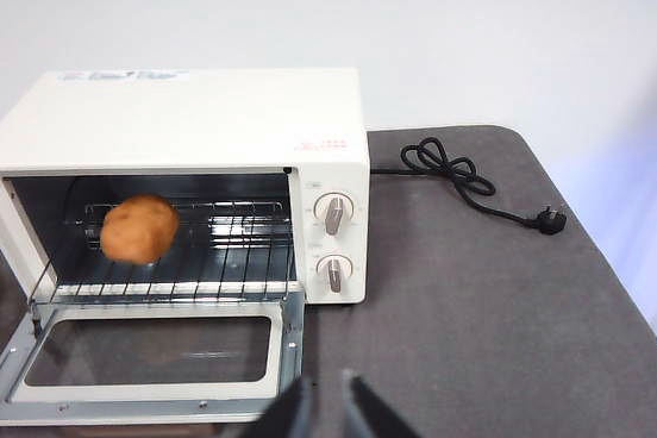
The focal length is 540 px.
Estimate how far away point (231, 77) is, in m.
0.59
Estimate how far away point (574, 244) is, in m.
0.70
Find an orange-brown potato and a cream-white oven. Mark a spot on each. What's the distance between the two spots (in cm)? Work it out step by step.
Orange-brown potato: pixel (138, 229), depth ≈ 51.2 cm
Cream-white oven: pixel (180, 113), depth ≈ 52.7 cm
Offset in the image plane ≈ 12.0 cm
Depth offset = 52.7 - 51.2 = 1.5 cm
Straight-line distance = √(offset in the image plane² + depth offset²) = √(12.0² + 1.5²) = 12.1 cm
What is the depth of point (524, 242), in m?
0.70
